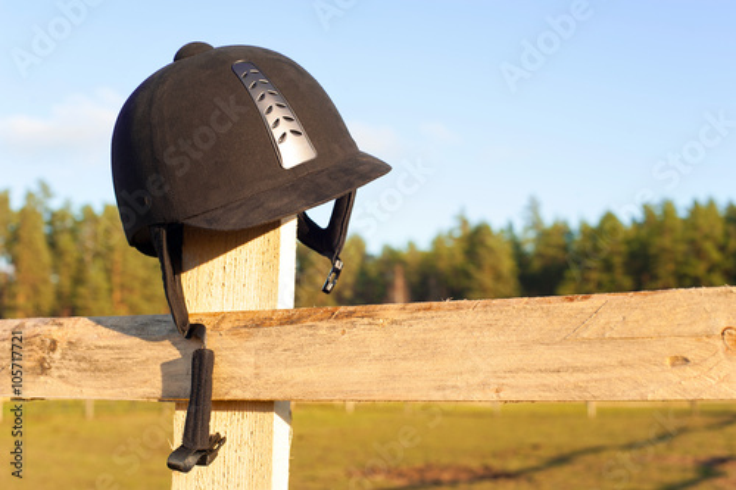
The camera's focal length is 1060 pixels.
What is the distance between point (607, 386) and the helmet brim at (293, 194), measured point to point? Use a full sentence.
A string stretched from point (607, 386) to the helmet brim at (293, 194) would measure 0.333 m.
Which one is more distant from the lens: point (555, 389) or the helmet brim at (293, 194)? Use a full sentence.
Comparing how far point (555, 389) and the helmet brim at (293, 194) are from the camera, the farther is the helmet brim at (293, 194).
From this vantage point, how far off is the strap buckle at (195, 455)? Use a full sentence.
Judging by eye, the strap buckle at (195, 455) is 0.954 m from the camera.
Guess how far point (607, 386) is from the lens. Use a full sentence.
In camera coordinates, point (607, 386) has a depth of 0.831 m.
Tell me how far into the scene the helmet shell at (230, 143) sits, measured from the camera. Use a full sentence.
The helmet shell at (230, 143) sits 0.978 m from the camera.
